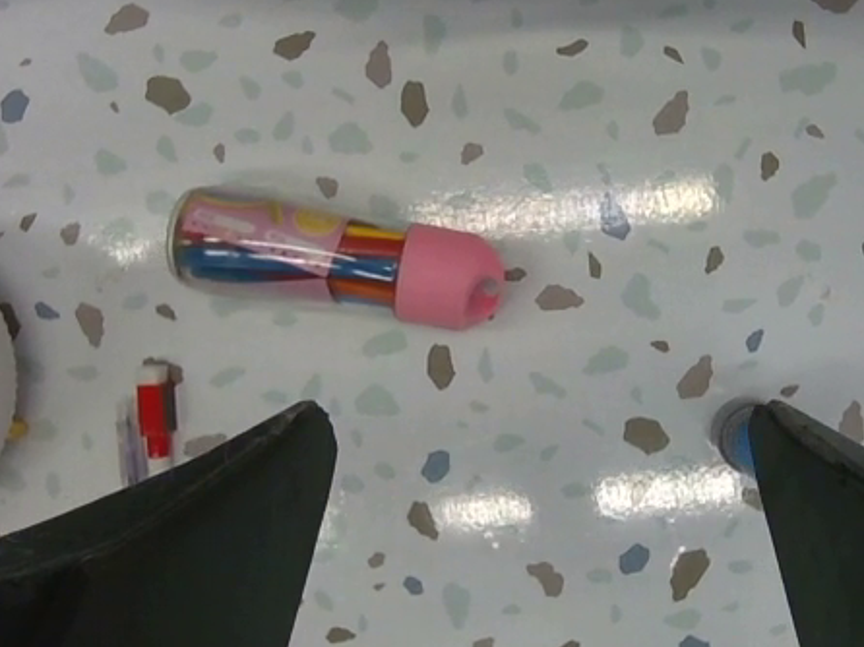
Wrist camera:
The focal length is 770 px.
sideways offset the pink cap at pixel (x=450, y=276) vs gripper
left by 3.7 centimeters

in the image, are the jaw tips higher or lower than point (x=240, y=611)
higher

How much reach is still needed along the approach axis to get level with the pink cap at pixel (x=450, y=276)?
~12.6 centimeters

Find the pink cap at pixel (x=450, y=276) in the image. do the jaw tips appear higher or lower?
lower

